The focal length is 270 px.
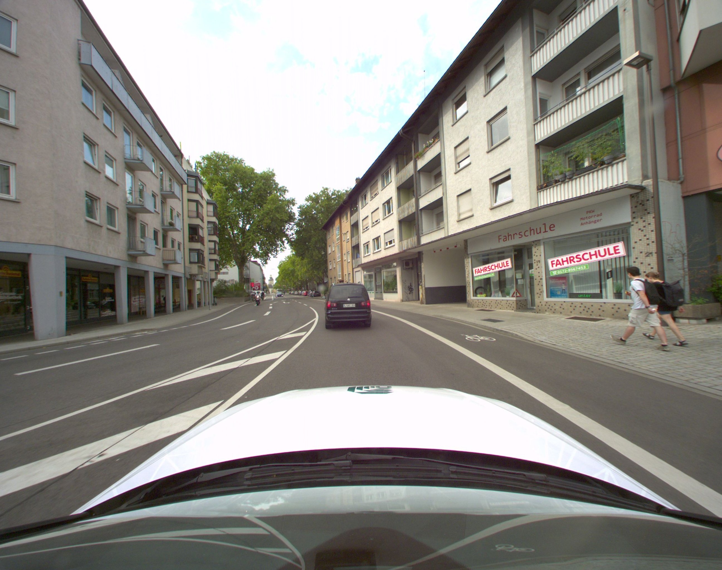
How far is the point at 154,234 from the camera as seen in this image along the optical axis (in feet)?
68.0

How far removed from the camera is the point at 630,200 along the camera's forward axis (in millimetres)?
8089

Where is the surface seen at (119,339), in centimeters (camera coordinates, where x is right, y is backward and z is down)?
(-986, -1081, 222)

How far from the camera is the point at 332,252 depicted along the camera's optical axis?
1841 inches

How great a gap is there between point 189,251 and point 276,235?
23087 mm

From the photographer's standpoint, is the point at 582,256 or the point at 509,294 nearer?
the point at 582,256

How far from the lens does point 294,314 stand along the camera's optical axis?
56.8 ft

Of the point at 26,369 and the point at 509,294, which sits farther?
the point at 509,294

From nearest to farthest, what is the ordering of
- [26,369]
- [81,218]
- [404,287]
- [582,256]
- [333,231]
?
[26,369]
[582,256]
[81,218]
[404,287]
[333,231]

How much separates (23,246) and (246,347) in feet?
35.1

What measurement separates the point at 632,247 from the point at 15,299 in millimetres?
24701

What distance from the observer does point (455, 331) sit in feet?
29.5

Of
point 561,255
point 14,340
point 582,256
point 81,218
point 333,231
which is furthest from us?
point 333,231

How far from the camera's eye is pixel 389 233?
24761 millimetres

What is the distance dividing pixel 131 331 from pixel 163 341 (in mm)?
5669

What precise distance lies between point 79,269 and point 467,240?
23001mm

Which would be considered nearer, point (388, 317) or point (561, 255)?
point (561, 255)

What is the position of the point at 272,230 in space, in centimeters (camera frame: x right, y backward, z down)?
(-1684, -4866, -949)

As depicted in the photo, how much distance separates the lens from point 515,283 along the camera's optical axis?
42.7ft

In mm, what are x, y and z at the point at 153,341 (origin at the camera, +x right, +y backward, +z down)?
(-7299, -9293, 1984)

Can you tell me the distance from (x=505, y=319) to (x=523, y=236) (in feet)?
12.6

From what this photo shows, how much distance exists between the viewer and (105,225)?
1440cm

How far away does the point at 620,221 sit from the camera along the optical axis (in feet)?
27.4
